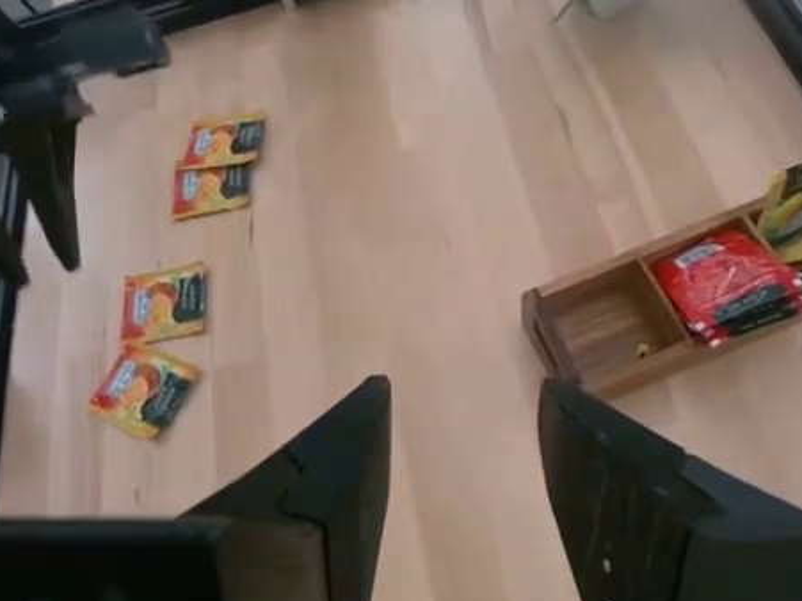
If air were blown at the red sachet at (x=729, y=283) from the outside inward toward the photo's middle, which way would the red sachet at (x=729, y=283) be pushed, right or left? left
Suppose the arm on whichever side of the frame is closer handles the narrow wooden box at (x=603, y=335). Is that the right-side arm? yes
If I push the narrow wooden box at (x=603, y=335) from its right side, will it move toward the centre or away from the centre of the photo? toward the centre
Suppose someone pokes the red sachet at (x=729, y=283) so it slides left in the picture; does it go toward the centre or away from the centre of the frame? toward the centre
